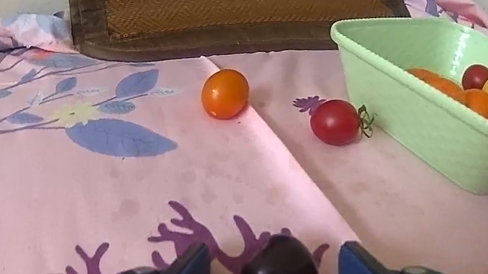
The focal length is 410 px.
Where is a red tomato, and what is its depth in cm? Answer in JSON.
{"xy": [335, 122], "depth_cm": 23.8}
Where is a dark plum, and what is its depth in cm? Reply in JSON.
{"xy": [280, 273], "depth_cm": 14.5}
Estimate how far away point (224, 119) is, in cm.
25.4
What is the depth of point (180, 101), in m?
0.271
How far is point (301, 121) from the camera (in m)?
0.265
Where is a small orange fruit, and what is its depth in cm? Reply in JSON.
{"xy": [225, 94], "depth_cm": 24.5}
